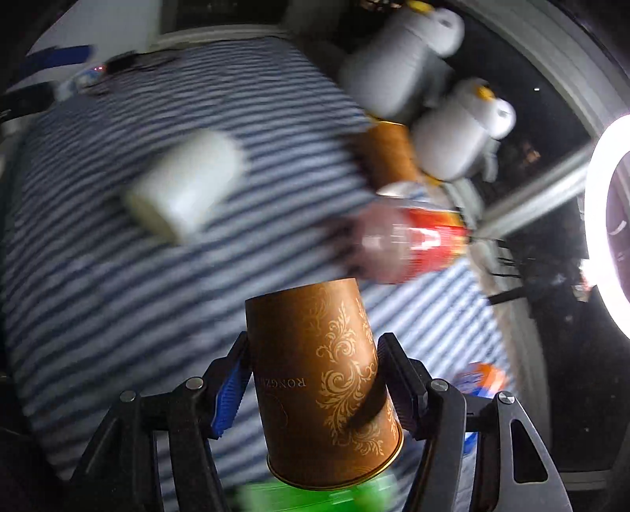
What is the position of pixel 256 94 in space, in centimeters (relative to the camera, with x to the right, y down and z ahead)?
(-9.8, -28.3, 30.5)

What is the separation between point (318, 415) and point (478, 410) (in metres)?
0.06

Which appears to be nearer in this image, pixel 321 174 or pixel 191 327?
pixel 191 327

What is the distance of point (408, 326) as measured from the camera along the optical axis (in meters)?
0.27

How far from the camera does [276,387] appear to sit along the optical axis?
0.09 meters

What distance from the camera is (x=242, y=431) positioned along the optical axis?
17.9cm

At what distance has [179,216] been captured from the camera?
0.520 ft

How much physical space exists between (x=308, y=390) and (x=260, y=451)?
164 mm

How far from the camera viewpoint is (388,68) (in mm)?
294

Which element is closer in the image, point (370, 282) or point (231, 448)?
point (231, 448)

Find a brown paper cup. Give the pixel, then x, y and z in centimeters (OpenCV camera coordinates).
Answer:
[323, 378], at (0.2, 4.0, 8.4)

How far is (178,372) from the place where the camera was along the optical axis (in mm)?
177

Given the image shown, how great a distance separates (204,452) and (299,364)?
48mm

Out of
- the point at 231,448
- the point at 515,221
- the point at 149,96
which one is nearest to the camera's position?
the point at 231,448

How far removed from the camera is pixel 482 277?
34.6cm

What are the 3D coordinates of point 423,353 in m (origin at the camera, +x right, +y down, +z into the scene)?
(0.128, 0.100, 0.264)

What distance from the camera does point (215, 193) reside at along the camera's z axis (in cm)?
18.1

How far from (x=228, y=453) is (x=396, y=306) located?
9.42 inches
